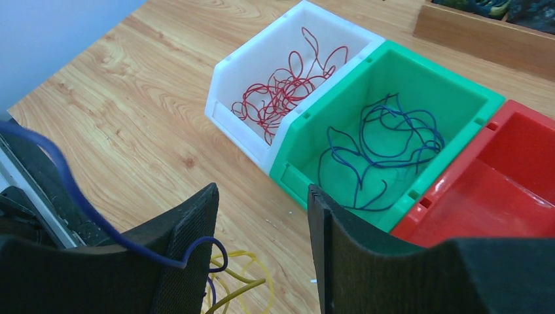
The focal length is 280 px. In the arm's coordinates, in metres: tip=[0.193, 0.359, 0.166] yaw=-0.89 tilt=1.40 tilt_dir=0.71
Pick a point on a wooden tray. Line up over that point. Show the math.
Wooden tray: at (503, 42)
Spot straight below the gripper: (295, 252)
Offset right in the picture ≈ 0.254 m
Offset up in the picture ≈ 0.219 m
Picture right, in the arm's axes = (cos(yaw), sin(yaw)) = (cos(-0.89), sin(-0.89)) = (0.629, -0.777)
Picture up, in the arm's axes = (-sin(yaw), cos(yaw)) = (0.777, 0.629)
Move = offset right × picture right + offset up × picture up = 0.254 × (0.629, -0.777) + 0.219 × (0.777, 0.629) = (0.330, -0.060) m
Target = tip + move = (0.193, 0.359) + (0.330, -0.060) = (0.523, 0.299) m
Length of the move = √(0.330² + (-0.060)²) = 0.335 m
Lined up to begin with (within 0.02 m)? 0.335 ≥ 0.02, so no
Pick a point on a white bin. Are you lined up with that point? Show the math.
White bin: at (245, 69)
Spot straight below the gripper: (295, 252)
Offset right in the picture ≈ -0.045 m
Offset up in the picture ≈ 0.199 m
Picture right, in the arm's axes = (cos(yaw), sin(yaw)) = (cos(-0.89), sin(-0.89)) = (0.629, -0.777)
Picture up, in the arm's axes = (-sin(yaw), cos(yaw)) = (0.777, 0.629)
Move = offset right × picture right + offset up × picture up = -0.045 × (0.629, -0.777) + 0.199 × (0.777, 0.629) = (0.126, 0.160) m
Target = tip + move = (0.193, 0.359) + (0.126, 0.160) = (0.319, 0.519) m
Length of the move = √(0.126² + 0.160²) = 0.204 m
Lined up (within 0.02 m)? 0.204 ≥ 0.02, so no
